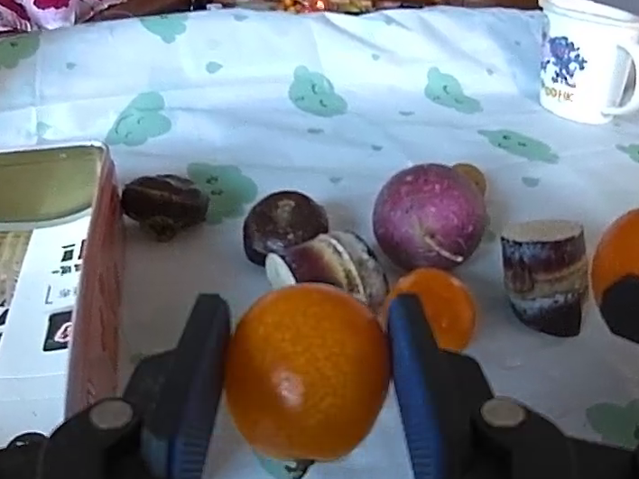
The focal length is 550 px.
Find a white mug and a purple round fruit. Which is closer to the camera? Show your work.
White mug: pixel (591, 43), depth ≈ 40.3 cm
Purple round fruit: pixel (430, 215), depth ≈ 22.8 cm
Depths: 22.8 < 40.3
Answer: purple round fruit
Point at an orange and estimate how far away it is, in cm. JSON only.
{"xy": [305, 370], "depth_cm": 10.0}
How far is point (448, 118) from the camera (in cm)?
42.7
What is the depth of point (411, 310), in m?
0.109
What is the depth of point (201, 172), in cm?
33.5
